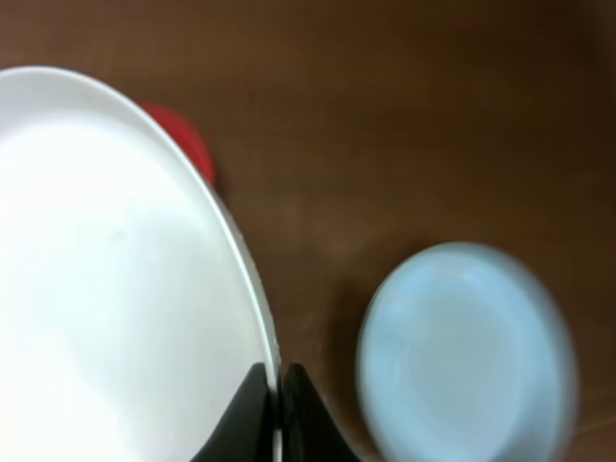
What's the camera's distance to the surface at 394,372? about 31.8 centimetres
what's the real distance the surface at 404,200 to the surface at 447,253 about 5.7 centimetres
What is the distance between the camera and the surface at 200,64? about 33.3 centimetres
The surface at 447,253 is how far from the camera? about 36.1 centimetres
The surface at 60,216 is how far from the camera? about 12.5 centimetres
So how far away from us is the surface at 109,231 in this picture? about 12.0 centimetres
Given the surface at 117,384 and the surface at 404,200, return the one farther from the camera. the surface at 404,200
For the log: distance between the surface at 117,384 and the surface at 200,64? about 28.2 centimetres
